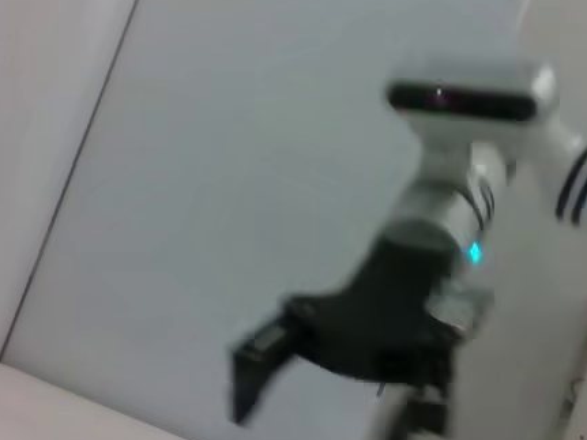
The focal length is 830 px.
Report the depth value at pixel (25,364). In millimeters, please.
Pixel (25,364) appears at a camera distance of 915 millimeters.
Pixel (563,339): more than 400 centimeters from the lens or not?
no
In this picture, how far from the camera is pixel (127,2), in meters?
Measured from the camera, pixel (127,2) is 0.900 meters away.
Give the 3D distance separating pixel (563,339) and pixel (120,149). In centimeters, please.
Straight-line distance, pixel (563,339) to pixel (120,149): 132.3 centimeters.
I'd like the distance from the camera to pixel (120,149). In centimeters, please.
The camera sees pixel (120,149) at a depth of 91.4 centimeters.
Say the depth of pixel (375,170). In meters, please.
From the lens, pixel (375,170) is about 0.866 meters away.
